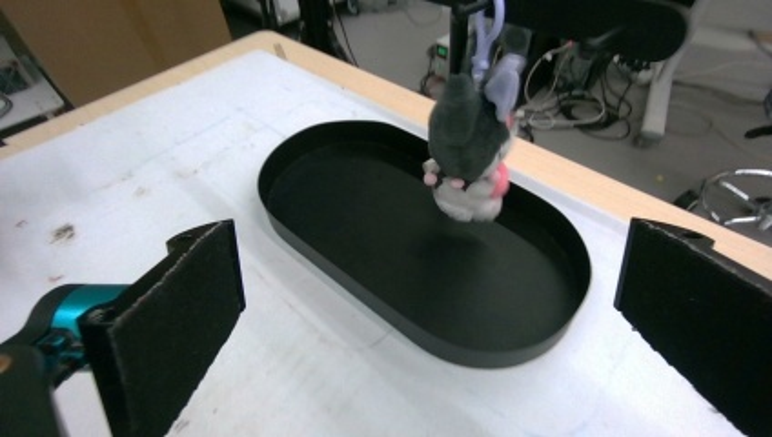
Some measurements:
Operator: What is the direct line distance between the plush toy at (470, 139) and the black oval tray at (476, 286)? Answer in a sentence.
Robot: The real-world distance between the plush toy at (470, 139) and the black oval tray at (476, 286) is approximately 11.7 centimeters.
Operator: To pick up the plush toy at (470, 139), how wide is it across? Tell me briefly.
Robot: The width of the plush toy at (470, 139) is 5.3 centimeters.
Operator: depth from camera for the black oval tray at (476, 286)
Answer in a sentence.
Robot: The distance between the lens and the black oval tray at (476, 286) is 30.2 centimeters.
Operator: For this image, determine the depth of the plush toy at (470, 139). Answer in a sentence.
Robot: Measured from the camera, the plush toy at (470, 139) is 24.7 centimeters away.
